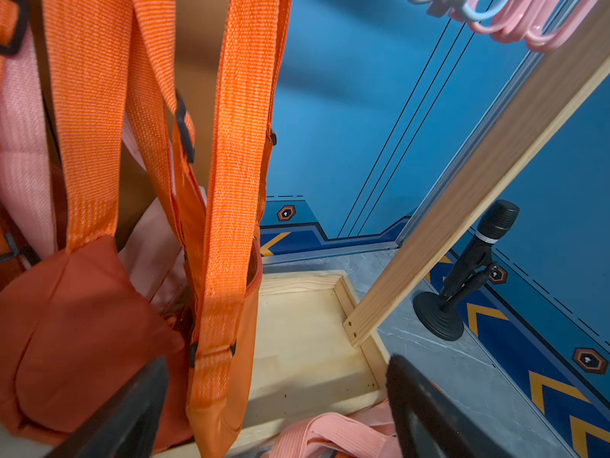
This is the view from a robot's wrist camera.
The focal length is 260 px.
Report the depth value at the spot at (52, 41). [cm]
9.3 cm.

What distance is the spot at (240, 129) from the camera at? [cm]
12.8 cm or so.

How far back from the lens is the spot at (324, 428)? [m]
The depth is 0.334 m.

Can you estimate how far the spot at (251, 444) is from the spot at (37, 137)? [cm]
Straight line: 35.9 cm.

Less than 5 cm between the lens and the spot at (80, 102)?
no

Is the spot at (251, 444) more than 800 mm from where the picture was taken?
no

